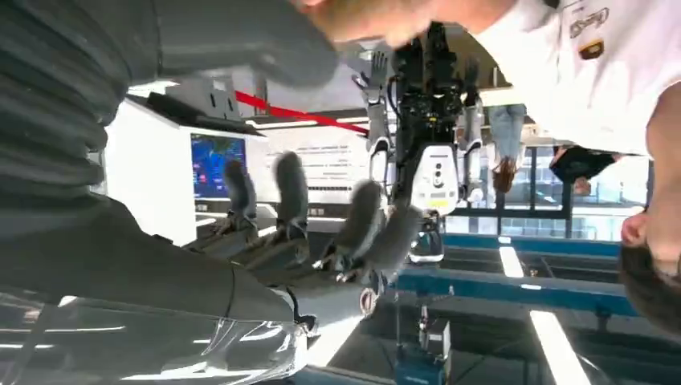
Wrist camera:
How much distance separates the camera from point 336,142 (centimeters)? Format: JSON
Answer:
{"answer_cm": 789.6}
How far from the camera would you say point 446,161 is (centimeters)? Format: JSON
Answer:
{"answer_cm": 179.4}
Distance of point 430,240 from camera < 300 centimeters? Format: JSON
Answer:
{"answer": true}
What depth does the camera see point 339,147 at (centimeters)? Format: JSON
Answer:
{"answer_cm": 789.2}
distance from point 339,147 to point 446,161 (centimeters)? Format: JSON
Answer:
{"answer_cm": 619.3}
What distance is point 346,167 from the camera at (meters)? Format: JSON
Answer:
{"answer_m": 7.907}
